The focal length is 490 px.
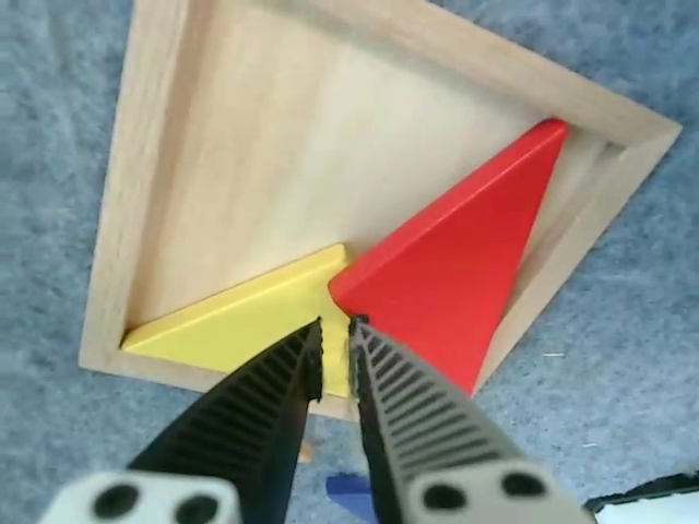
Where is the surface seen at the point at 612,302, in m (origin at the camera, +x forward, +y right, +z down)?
(0.155, 0.083, 0.013)

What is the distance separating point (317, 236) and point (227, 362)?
0.046 metres

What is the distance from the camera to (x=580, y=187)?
12.8 cm

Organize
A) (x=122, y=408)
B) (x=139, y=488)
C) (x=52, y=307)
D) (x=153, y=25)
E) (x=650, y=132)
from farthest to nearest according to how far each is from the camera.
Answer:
1. (x=122, y=408)
2. (x=52, y=307)
3. (x=650, y=132)
4. (x=153, y=25)
5. (x=139, y=488)

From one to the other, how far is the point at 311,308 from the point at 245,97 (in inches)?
2.22

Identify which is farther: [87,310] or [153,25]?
[87,310]

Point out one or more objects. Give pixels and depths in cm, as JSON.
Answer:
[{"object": "tray", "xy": [295, 142], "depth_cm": 11.8}]

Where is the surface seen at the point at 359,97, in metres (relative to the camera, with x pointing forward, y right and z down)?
(0.113, 0.003, -0.038)

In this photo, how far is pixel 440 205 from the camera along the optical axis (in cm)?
12.3

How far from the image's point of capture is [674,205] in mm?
137

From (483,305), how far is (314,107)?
70 millimetres

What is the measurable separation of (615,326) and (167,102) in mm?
148

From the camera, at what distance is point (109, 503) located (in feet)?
0.231

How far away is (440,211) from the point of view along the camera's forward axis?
0.121 meters

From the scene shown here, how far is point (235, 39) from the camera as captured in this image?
4.14 inches

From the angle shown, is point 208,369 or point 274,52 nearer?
point 274,52

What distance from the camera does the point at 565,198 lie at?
5.18 inches

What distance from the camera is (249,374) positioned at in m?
0.103
